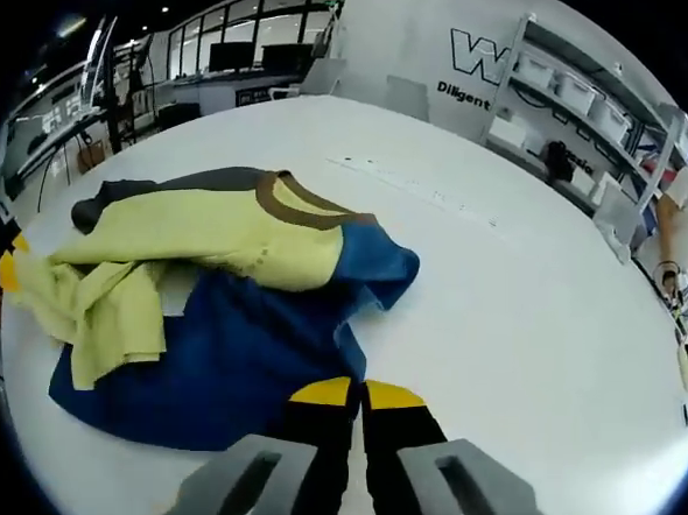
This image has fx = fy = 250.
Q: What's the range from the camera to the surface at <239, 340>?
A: 4.8 inches
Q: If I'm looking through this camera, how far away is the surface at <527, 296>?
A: 8.0 inches
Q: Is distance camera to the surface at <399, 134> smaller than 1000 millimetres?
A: yep
